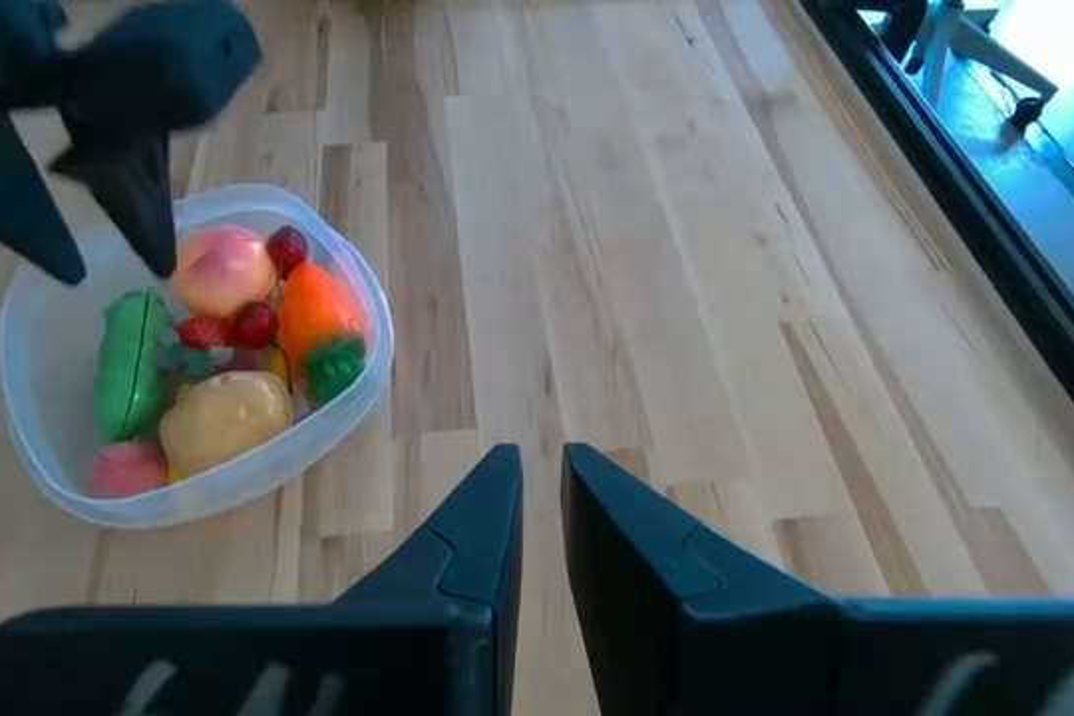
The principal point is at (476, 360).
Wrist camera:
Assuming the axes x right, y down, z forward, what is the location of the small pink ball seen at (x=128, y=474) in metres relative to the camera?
(-0.158, 0.050, 0.285)
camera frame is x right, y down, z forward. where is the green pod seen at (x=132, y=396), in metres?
(-0.168, 0.017, 0.306)
